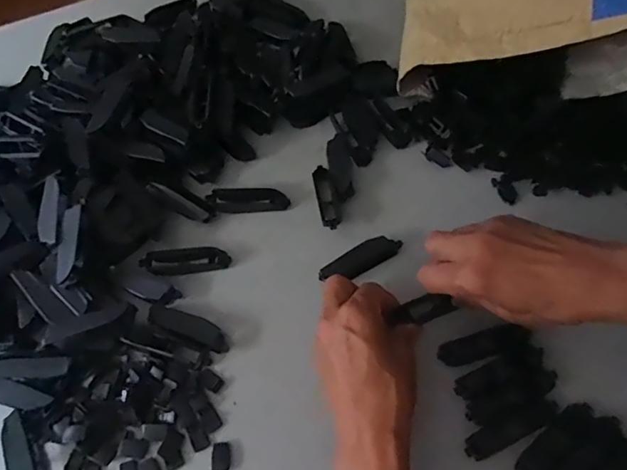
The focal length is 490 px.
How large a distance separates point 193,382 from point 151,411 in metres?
0.037

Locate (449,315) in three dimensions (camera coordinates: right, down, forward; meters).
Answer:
(0.110, 0.066, 0.401)

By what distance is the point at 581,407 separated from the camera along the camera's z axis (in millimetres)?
354

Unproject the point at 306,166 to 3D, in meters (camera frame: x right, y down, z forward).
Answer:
(-0.007, -0.066, 0.481)

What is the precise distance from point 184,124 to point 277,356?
24.2 centimetres

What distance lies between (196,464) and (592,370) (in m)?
0.304

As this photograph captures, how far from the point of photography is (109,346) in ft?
1.312

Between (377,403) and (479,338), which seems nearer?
(377,403)

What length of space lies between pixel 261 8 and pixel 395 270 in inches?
14.85

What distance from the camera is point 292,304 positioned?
417 mm

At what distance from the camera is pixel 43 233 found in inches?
16.17

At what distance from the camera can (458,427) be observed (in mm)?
354

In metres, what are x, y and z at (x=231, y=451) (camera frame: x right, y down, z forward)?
(-0.060, 0.160, 0.367)

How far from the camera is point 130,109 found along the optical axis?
474mm

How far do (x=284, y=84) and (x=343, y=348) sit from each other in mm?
299

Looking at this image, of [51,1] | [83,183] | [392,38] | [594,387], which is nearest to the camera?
[594,387]

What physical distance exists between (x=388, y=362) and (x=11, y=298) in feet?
1.040

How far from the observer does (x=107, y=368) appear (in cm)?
39.9

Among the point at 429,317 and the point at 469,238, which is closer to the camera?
the point at 469,238

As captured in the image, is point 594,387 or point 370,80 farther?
point 370,80

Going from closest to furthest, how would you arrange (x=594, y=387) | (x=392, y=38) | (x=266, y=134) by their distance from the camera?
(x=594, y=387) → (x=266, y=134) → (x=392, y=38)

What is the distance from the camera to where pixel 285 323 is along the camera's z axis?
1.344ft

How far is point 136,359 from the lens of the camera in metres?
0.399
